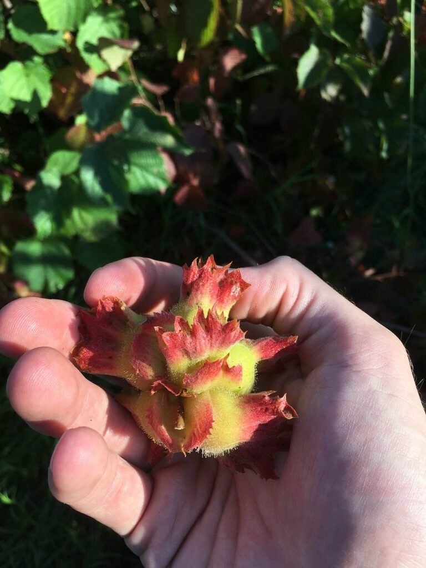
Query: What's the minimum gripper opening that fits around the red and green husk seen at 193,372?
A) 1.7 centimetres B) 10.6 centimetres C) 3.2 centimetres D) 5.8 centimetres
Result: D
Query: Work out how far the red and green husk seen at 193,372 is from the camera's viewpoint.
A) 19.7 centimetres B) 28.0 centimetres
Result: A
